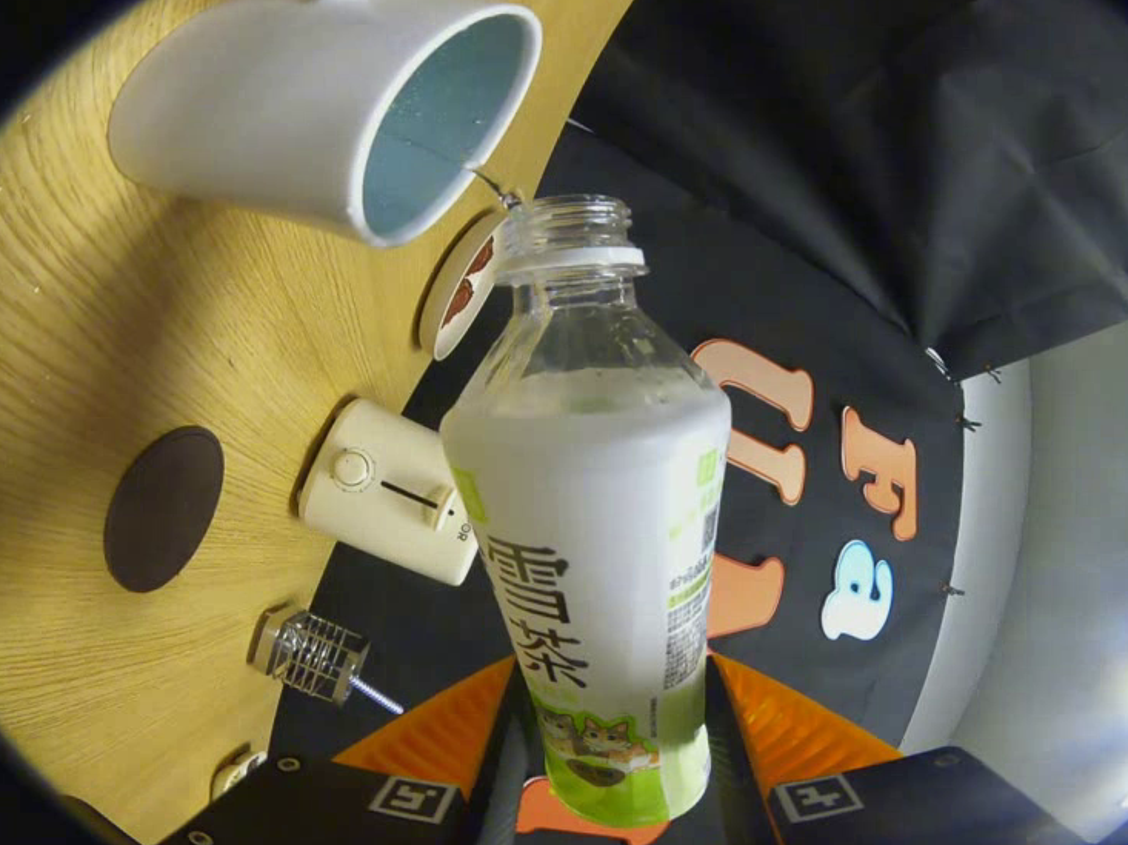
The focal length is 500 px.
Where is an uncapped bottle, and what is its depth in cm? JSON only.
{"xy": [593, 524], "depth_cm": 8.0}
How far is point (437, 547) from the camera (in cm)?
37.5
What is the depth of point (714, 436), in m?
0.08
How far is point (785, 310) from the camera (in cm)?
99.3
